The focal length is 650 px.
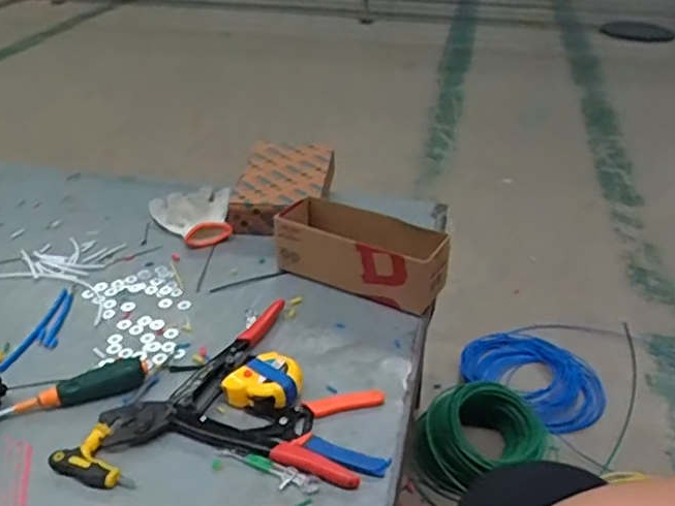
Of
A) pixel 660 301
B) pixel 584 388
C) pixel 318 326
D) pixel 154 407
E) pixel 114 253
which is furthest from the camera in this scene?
pixel 660 301

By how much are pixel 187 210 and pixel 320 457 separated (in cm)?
54.5

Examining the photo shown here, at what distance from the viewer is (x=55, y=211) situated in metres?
1.100

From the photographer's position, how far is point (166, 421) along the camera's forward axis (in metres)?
0.682

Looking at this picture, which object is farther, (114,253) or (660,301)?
(660,301)

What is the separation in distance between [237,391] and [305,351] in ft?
0.351

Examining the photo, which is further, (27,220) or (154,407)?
(27,220)

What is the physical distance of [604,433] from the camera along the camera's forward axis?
49.03 inches

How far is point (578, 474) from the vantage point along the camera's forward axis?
0.476 m

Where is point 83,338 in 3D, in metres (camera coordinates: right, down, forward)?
(-0.314, 0.106, 0.824)

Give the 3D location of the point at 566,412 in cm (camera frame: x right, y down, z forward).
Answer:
(45.3, 31.5, 127.4)

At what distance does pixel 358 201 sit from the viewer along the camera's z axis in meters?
1.131

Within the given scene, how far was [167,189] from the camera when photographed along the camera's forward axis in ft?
3.761

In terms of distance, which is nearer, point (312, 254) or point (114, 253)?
point (312, 254)

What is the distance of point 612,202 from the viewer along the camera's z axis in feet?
7.363

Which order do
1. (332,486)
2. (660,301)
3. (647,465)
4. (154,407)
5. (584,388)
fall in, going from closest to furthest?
(332,486), (154,407), (647,465), (584,388), (660,301)

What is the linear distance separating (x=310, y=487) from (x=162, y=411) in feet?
0.595

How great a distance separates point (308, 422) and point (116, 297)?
14.10 inches

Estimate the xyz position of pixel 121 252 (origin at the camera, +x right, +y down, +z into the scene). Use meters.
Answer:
(-0.321, -0.001, 0.990)

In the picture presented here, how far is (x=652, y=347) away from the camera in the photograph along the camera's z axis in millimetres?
1474

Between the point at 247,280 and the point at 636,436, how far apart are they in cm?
83.6

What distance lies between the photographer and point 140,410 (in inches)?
27.26

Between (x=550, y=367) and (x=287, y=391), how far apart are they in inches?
35.49
